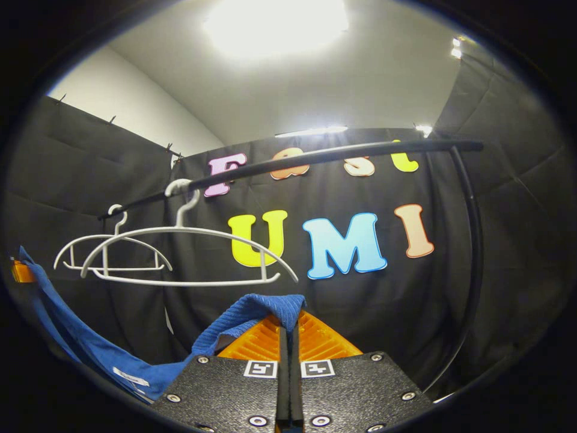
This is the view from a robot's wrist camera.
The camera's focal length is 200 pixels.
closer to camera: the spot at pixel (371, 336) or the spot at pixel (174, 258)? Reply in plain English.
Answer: In the comparison between the spot at pixel (371, 336) and the spot at pixel (174, 258), the closer to the camera is the spot at pixel (371, 336).
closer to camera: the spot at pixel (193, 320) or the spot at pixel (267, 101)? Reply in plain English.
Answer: In the comparison between the spot at pixel (193, 320) and the spot at pixel (267, 101), the closer to the camera is the spot at pixel (193, 320).
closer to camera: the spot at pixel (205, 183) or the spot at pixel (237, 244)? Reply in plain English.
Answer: In the comparison between the spot at pixel (205, 183) and the spot at pixel (237, 244), the closer to the camera is the spot at pixel (205, 183).
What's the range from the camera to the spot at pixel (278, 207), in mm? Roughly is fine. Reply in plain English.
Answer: Looking through the camera, the spot at pixel (278, 207) is about 1041 millimeters away.
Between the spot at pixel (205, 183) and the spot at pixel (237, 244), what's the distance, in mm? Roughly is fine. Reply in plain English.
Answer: The spot at pixel (205, 183) and the spot at pixel (237, 244) are 762 millimeters apart.
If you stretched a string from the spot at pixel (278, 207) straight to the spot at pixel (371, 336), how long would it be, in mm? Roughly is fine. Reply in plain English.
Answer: The real-world distance between the spot at pixel (278, 207) and the spot at pixel (371, 336) is approximately 892 millimeters.
